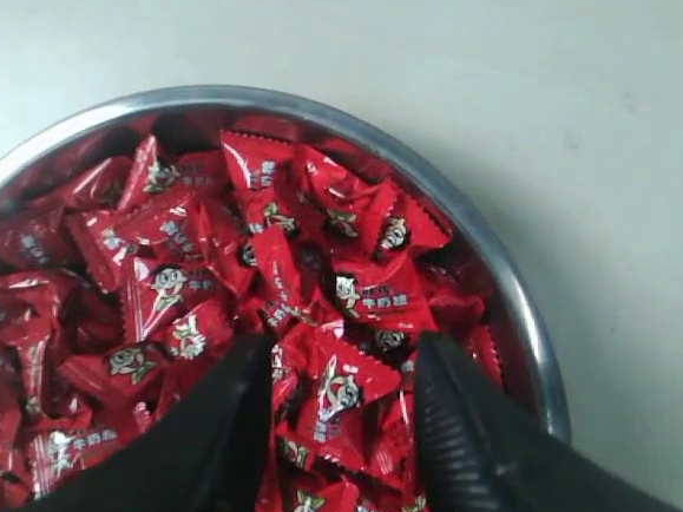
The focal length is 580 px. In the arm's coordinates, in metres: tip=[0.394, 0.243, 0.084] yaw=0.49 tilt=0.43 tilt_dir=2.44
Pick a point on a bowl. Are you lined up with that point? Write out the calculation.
Bowl: at (185, 116)
Going straight down, the gripper lands at: (377, 326)
Error right in the image ≈ -0.069 m
Error up in the image ≈ 0.071 m
Image right, in the arm's axes = (cos(yaw), sin(yaw)) = (cos(0.49), sin(0.49)) = (0.882, 0.471)
Image up, in the arm's axes = (-sin(yaw), cos(yaw)) = (-0.471, 0.882)
Move = error right × image right + error up × image up = -0.069 × (0.882, 0.471) + 0.071 × (-0.471, 0.882) = (-0.094, 0.030) m
Goal = tip + move = (0.394, 0.243) + (-0.094, 0.030) = (0.300, 0.273) m
Distance to move = √((-0.094)² + 0.030²) = 0.099 m
Lined up (within 0.02 m)? 0.099 ≥ 0.02, so no
